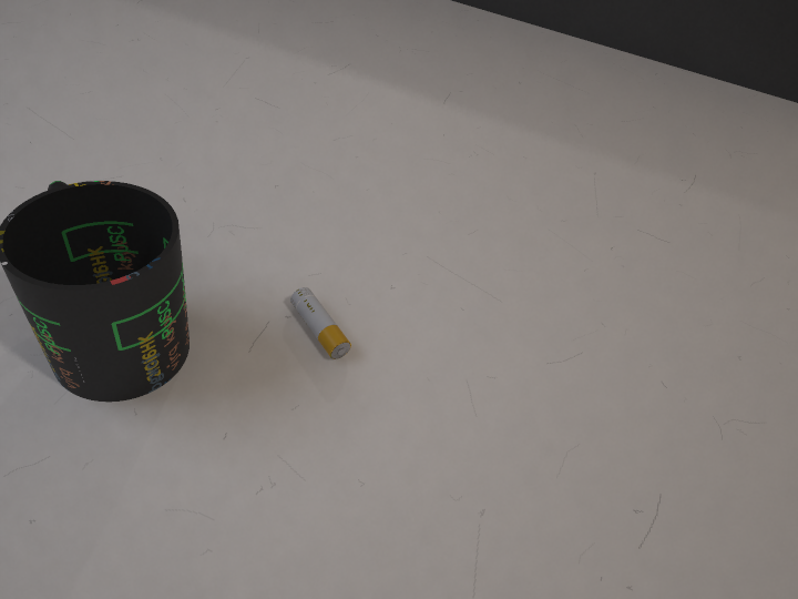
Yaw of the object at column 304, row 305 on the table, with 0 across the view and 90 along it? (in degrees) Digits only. 56
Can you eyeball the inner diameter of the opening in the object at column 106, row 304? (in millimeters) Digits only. 73
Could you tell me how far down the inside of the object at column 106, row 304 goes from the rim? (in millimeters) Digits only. 84
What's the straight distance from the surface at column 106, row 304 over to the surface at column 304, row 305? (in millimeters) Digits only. 125
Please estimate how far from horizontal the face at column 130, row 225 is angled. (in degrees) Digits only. 88
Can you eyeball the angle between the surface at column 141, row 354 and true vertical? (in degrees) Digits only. 2
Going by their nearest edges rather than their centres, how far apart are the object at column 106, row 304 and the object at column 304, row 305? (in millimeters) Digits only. 62
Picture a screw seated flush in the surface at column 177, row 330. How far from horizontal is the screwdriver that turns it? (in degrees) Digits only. 2
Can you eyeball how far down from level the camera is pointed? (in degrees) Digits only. 45
